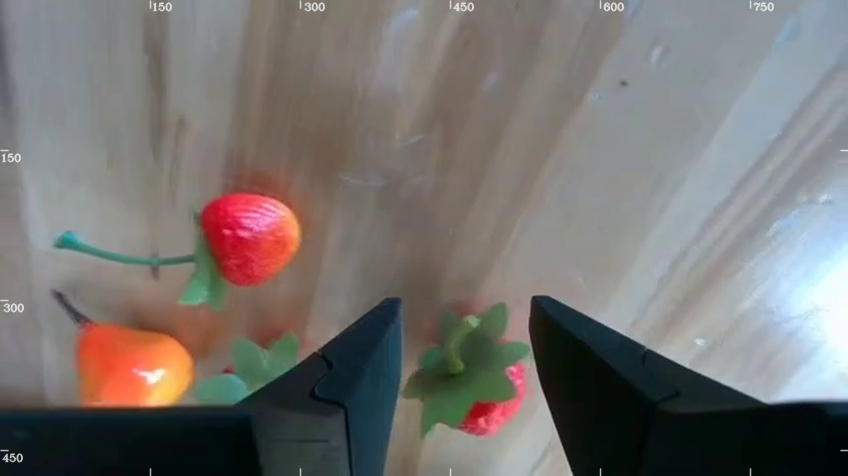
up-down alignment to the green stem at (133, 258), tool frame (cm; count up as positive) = +0.4
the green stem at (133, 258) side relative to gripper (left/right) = left
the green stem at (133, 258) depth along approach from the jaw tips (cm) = 2.4
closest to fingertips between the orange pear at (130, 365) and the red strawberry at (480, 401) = red strawberry
